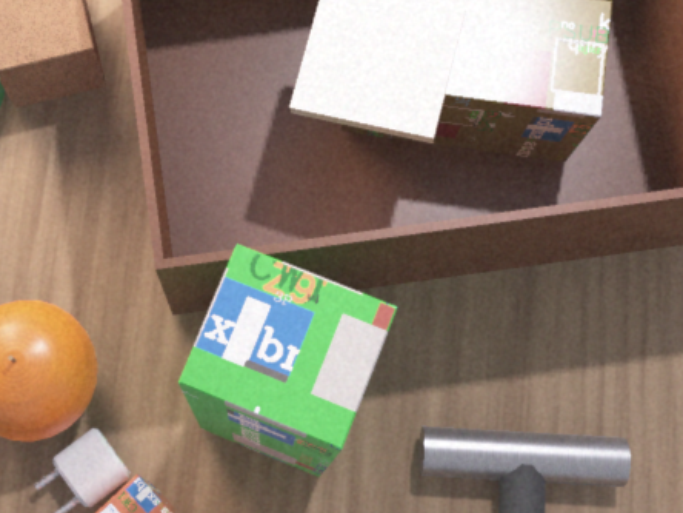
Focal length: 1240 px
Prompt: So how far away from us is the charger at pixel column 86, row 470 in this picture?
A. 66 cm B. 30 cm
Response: A

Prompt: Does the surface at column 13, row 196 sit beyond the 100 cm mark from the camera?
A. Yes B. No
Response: B

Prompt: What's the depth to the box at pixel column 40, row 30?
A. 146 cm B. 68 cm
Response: B

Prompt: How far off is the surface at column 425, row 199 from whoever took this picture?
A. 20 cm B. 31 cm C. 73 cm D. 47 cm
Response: C

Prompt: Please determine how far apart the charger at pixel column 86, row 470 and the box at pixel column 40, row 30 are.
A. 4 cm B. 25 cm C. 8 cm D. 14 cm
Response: B

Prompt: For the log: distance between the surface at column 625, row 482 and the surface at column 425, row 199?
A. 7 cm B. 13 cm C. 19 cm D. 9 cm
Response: C

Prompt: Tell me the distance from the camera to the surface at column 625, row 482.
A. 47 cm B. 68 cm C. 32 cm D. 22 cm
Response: B

